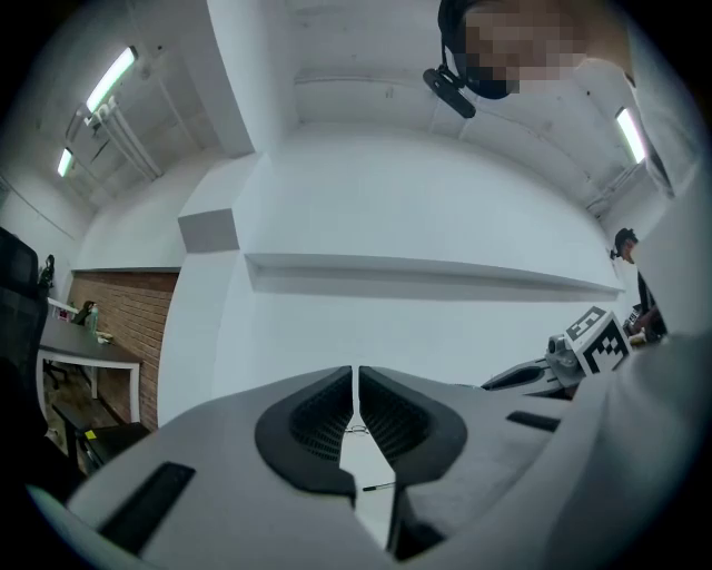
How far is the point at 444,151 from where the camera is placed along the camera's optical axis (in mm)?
1186

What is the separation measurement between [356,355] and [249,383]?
1.817 ft

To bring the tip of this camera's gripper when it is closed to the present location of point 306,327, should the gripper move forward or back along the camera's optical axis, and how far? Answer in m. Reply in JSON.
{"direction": "forward", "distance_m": 0.683}

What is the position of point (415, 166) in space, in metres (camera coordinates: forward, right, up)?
(1.047, 0.431, 0.873)

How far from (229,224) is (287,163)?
28.29 inches

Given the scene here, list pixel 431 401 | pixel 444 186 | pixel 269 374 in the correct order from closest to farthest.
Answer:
pixel 431 401
pixel 269 374
pixel 444 186

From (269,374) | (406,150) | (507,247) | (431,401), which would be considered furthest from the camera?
(406,150)

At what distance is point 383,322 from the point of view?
815 millimetres

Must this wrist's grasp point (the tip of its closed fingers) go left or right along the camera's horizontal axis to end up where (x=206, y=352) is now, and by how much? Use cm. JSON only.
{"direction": "left", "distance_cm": 64.4}

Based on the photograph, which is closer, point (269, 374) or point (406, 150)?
point (269, 374)

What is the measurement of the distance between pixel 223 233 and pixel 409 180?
112.7 cm

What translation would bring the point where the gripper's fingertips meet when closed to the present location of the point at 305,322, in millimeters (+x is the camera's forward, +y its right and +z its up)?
(692, -260, -128)

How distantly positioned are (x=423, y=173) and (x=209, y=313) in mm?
1514

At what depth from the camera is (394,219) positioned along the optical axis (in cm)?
83.9

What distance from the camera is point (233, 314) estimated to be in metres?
0.67

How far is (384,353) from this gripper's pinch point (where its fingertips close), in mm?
717

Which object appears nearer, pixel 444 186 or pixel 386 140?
pixel 444 186

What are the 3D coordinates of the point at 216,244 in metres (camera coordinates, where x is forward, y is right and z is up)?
(0.700, -0.712, 0.210)

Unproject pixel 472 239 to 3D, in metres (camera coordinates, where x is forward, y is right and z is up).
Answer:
(0.822, 0.649, 0.257)

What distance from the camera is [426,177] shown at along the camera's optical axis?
1.00 meters

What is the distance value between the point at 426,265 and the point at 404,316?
284 mm

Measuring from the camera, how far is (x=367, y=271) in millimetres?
902

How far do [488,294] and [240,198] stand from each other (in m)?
1.47

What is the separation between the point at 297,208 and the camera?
2.789ft

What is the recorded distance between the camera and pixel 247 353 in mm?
729

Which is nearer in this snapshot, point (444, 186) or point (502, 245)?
point (502, 245)

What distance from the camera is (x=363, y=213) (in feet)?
2.79
